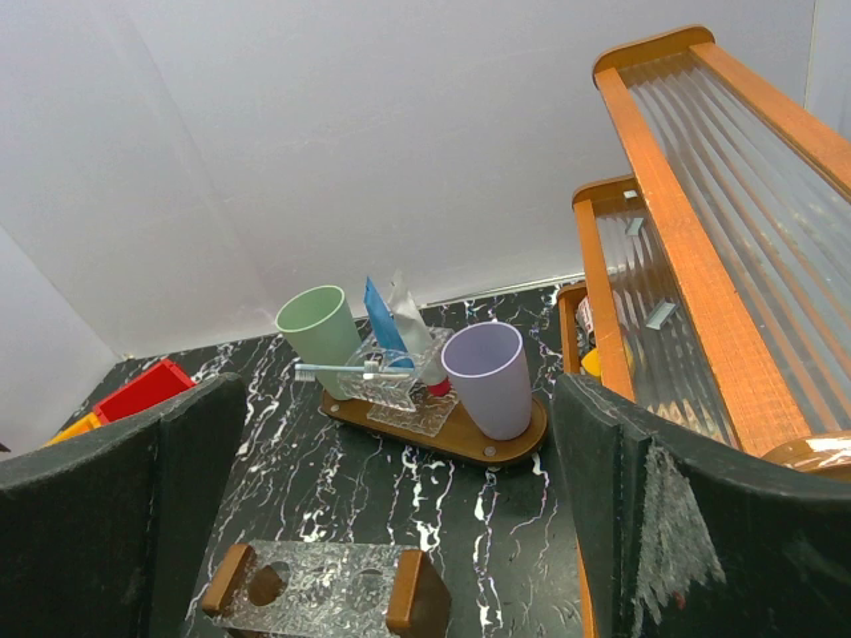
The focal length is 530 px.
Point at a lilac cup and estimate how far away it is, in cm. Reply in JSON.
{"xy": [503, 378], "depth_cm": 46.9}
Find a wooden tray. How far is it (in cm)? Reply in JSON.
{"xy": [462, 441], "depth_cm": 54.9}
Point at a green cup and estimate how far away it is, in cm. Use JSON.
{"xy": [317, 324], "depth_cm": 57.9}
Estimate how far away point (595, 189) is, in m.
0.585
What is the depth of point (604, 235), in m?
0.530
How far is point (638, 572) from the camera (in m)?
0.093
